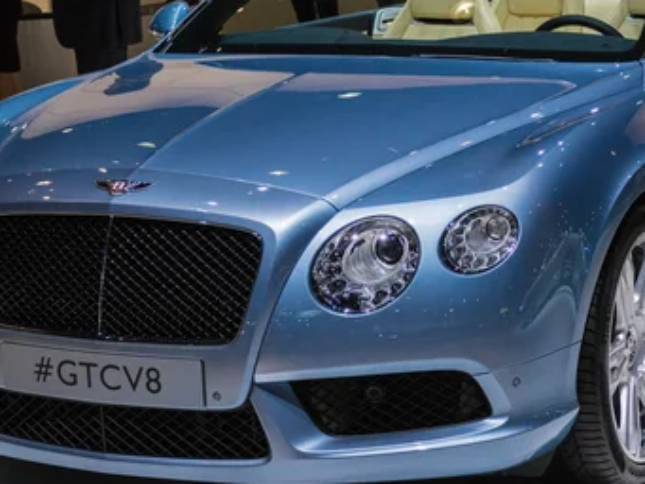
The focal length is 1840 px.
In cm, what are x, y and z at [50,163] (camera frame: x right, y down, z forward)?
(-53, -15, 362)

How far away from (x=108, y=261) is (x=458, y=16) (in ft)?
5.40

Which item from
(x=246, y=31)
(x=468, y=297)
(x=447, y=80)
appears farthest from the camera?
(x=246, y=31)

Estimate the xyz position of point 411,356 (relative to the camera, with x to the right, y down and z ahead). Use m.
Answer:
(0.16, 0.20, 3.24)

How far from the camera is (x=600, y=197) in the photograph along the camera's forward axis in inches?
137

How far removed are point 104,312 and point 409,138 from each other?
670mm

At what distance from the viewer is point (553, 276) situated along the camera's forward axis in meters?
3.32

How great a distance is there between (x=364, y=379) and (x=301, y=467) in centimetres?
20

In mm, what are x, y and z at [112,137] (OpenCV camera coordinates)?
(-423, -212, 3714)

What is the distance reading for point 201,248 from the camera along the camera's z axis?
3.34 m

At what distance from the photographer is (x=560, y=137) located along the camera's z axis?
11.6 feet

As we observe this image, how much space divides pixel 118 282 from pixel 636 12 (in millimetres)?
1667

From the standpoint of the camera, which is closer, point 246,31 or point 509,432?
point 509,432

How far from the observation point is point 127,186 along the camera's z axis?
3.44 metres

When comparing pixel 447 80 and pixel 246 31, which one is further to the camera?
pixel 246 31

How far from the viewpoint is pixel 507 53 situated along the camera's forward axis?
14.0 ft

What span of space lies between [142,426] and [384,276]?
56 centimetres

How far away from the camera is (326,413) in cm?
333

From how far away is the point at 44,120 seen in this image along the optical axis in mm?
3958

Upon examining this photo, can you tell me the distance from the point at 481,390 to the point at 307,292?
0.37 m

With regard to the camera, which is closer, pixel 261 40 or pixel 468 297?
pixel 468 297

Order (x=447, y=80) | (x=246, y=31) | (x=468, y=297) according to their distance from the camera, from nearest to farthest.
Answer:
(x=468, y=297), (x=447, y=80), (x=246, y=31)

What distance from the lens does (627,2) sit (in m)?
4.59
